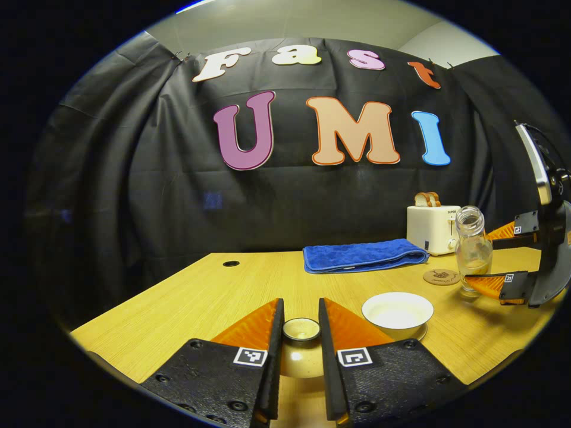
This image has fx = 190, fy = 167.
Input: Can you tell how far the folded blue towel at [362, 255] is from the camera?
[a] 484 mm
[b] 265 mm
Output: [a] 484 mm
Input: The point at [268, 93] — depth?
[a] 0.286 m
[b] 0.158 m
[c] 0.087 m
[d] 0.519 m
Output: [d] 0.519 m
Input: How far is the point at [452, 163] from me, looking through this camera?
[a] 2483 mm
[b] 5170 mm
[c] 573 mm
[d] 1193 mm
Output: [c] 573 mm
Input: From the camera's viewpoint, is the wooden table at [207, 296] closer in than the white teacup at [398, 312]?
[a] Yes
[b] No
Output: [b] No
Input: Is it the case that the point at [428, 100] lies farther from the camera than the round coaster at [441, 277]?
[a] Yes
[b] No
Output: [a] Yes
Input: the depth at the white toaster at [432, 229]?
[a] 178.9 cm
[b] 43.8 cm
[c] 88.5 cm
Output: [b] 43.8 cm
